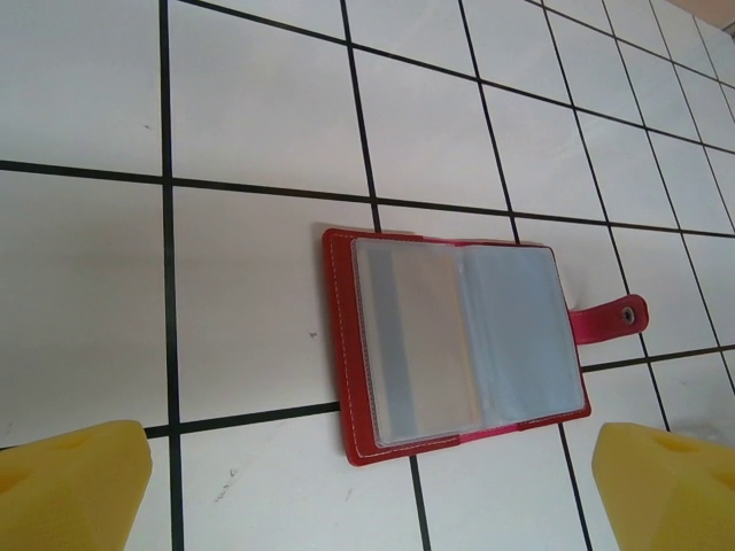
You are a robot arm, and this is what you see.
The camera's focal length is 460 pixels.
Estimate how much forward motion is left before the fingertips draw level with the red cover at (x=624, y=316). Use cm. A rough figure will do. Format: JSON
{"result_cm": 15}
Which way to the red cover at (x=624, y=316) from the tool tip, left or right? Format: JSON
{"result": "right"}
